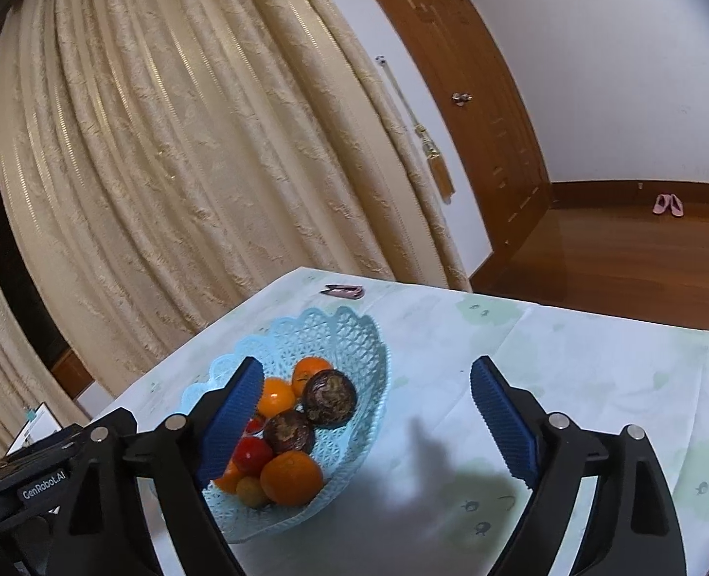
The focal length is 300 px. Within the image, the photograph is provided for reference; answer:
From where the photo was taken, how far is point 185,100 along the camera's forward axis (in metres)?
0.621

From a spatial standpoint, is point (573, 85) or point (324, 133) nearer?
point (324, 133)

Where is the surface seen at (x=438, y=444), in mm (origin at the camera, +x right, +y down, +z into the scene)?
(49, 93, 156)

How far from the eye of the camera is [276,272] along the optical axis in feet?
2.809

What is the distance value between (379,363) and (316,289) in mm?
289

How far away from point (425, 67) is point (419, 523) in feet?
5.065

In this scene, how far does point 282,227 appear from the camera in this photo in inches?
32.51

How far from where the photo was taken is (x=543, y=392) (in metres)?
0.145

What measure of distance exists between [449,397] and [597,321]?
0.397ft

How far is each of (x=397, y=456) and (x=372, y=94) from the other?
94.5cm

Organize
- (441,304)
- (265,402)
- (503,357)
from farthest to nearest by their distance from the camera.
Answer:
(441,304)
(265,402)
(503,357)

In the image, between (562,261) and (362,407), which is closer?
(362,407)

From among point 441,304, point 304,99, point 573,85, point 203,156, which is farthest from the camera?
point 573,85

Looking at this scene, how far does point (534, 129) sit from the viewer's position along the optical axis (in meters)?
1.655

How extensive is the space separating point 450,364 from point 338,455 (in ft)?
0.338

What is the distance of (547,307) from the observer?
0.198m

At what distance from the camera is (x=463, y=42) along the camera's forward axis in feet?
4.007

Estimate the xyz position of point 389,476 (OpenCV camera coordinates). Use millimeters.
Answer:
(20, 112, 151)

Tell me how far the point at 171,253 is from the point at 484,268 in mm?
1369

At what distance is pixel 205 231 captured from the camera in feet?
2.121

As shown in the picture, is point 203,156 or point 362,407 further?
point 203,156

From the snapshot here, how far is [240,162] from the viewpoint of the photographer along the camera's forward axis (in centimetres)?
73.9

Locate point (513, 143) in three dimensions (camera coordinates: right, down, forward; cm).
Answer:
(98.9, -90.0, 151.7)
